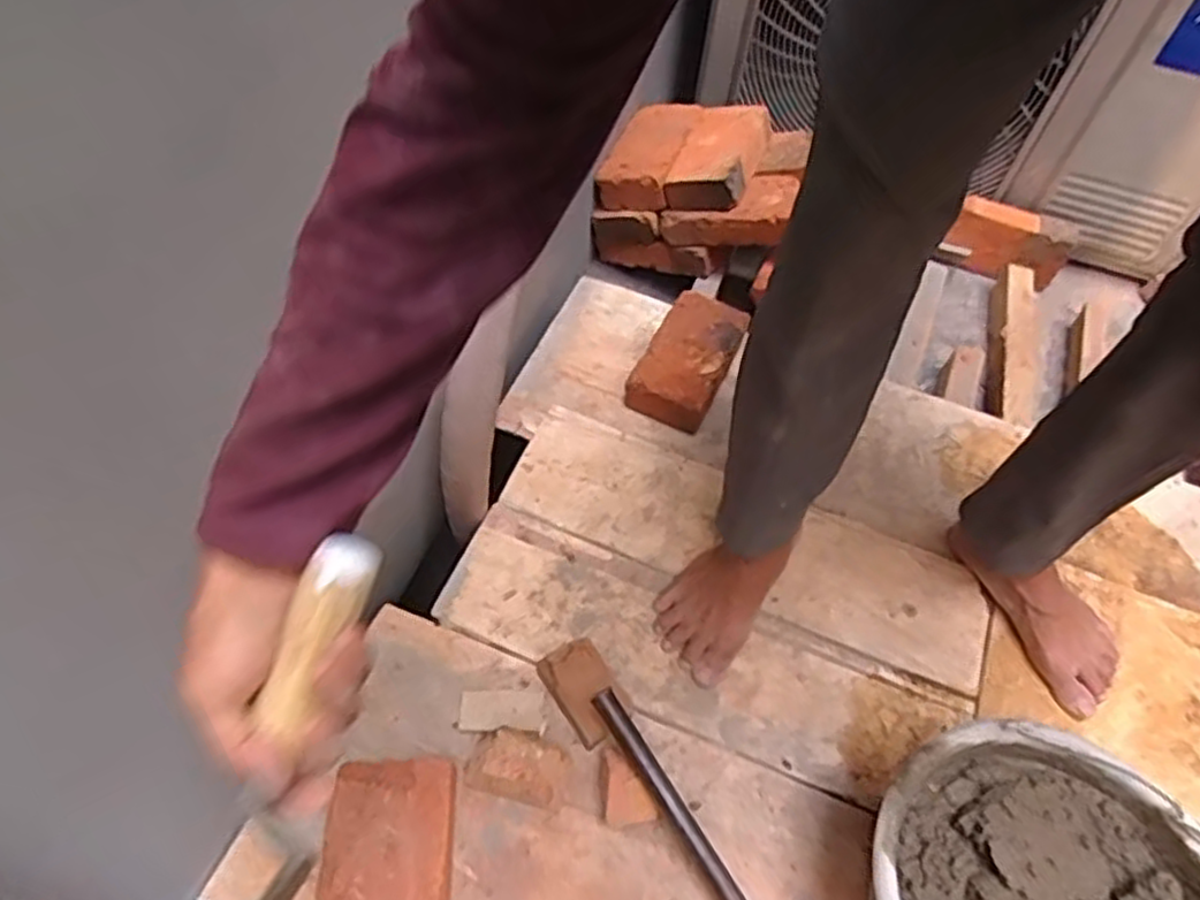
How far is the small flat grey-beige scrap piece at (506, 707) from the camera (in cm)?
78.3
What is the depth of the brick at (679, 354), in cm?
104.6
